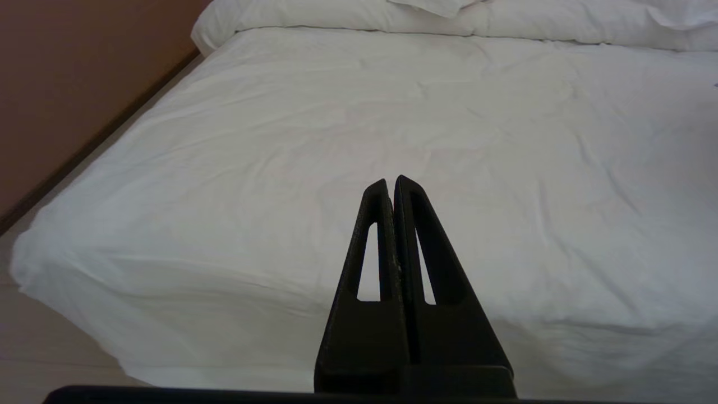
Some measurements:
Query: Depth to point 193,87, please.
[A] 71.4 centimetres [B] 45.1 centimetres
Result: A
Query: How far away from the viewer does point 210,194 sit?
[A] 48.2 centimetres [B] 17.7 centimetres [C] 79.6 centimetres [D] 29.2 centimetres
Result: A
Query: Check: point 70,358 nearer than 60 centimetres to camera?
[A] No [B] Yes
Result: A
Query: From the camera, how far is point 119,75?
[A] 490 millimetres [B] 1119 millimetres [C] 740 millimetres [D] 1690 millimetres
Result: D
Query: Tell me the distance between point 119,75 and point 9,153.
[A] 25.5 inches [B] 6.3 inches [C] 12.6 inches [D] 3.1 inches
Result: A
